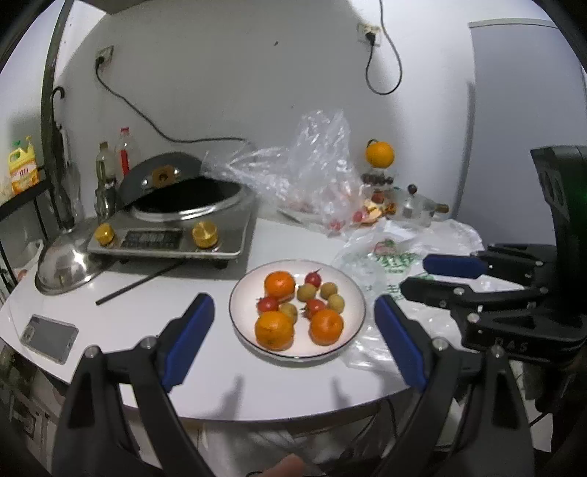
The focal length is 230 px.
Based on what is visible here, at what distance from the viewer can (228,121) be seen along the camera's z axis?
2.116 ft

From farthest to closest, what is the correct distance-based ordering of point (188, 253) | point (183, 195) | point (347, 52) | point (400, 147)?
point (400, 147)
point (347, 52)
point (183, 195)
point (188, 253)

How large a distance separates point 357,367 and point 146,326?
285mm

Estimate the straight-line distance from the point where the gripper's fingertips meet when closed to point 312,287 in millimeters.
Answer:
184

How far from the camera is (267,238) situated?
48.7 centimetres

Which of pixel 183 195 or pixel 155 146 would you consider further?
pixel 155 146

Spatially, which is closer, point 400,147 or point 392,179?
point 392,179

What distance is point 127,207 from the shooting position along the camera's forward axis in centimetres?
40.8

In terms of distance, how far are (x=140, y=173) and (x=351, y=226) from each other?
520 millimetres

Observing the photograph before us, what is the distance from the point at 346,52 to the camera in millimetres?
567

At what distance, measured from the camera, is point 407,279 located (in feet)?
0.481

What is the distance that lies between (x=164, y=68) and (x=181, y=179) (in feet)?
1.577

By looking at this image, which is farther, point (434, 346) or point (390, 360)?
point (390, 360)

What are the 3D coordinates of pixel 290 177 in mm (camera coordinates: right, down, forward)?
(-4, -146, 534)

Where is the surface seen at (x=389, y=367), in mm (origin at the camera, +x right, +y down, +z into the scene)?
(115, 155, 215)

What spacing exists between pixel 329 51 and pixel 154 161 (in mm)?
654

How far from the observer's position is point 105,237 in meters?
0.302

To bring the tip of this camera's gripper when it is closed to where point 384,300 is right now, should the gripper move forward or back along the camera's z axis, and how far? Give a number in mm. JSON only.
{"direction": "back", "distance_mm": 24}

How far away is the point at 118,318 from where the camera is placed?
9.93 inches

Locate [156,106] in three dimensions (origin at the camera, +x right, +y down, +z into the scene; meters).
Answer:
(-0.463, -0.445, 0.567)

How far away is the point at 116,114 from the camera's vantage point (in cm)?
53.5

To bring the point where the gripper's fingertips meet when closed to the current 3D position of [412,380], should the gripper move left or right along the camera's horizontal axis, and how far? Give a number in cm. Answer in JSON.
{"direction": "right", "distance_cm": 4.6}

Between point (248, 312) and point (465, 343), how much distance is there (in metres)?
0.251

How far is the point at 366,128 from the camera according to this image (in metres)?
0.711

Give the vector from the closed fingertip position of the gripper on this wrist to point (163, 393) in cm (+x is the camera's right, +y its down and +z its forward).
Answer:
(-3.9, 1.4, -8.2)

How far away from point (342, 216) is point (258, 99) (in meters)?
0.473

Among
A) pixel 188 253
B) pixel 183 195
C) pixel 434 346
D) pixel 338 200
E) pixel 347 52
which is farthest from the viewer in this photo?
pixel 347 52
